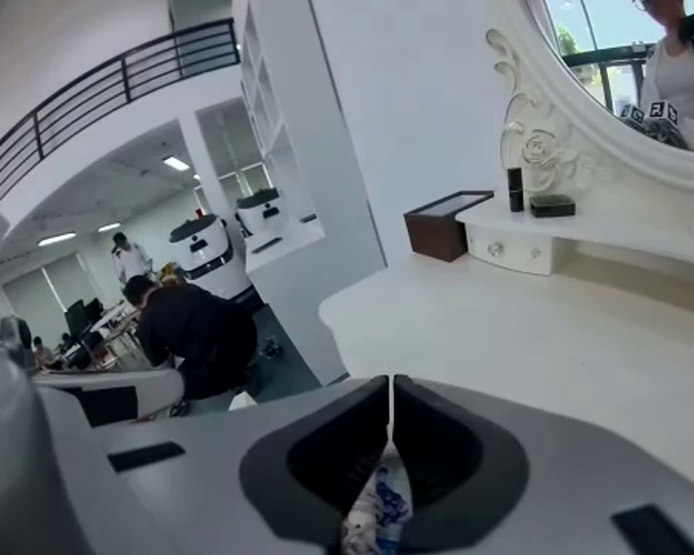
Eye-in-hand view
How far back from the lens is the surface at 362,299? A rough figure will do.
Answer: 439 millimetres
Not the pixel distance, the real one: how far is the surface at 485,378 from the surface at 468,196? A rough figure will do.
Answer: 446 millimetres
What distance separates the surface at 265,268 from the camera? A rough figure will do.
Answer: 951 millimetres
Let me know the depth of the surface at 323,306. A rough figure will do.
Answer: 465 millimetres
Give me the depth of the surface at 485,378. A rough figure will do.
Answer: 205 millimetres
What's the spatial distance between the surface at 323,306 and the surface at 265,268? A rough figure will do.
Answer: 572 millimetres
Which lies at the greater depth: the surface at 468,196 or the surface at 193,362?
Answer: the surface at 193,362
